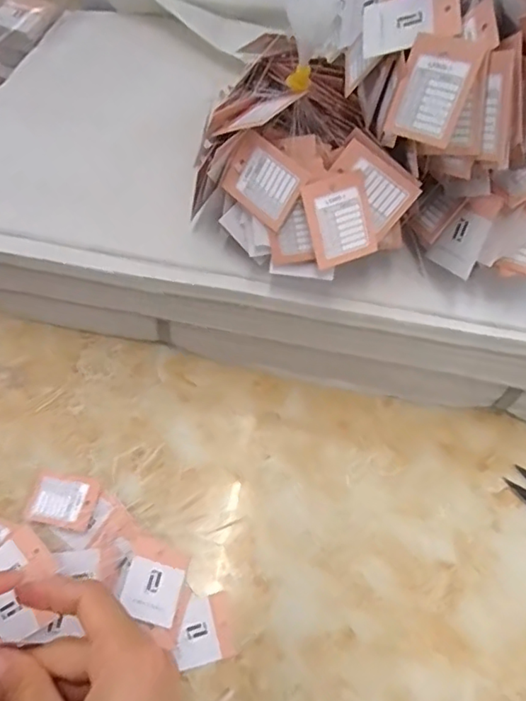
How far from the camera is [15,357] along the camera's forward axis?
1.528 feet

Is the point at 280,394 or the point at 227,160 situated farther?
the point at 280,394

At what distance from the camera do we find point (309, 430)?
17.70 inches

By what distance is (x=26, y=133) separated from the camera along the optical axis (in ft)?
1.412

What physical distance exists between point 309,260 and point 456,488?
213 millimetres

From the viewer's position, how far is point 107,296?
41.7cm

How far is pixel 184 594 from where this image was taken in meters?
0.390

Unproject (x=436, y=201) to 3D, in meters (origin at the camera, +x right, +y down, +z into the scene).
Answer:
(0.107, -0.095, 0.361)

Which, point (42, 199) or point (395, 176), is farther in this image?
point (42, 199)

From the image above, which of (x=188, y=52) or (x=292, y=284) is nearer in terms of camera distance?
(x=292, y=284)

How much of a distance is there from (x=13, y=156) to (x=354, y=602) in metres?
0.414

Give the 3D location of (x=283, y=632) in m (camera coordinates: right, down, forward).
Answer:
(0.011, 0.186, 0.387)

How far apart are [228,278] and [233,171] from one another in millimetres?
75

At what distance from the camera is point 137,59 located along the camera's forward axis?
464mm

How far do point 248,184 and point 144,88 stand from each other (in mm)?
187

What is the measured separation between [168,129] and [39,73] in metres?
0.121

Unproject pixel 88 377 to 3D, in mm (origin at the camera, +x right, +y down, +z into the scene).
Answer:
(-147, 21, 461)

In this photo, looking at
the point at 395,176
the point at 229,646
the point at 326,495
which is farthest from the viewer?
the point at 326,495

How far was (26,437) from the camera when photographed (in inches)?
17.10

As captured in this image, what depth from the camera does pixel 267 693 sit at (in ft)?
1.224

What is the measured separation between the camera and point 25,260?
0.395m

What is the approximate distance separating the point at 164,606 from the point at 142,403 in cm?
14.9

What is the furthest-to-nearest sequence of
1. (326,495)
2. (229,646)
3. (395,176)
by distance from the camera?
(326,495), (229,646), (395,176)
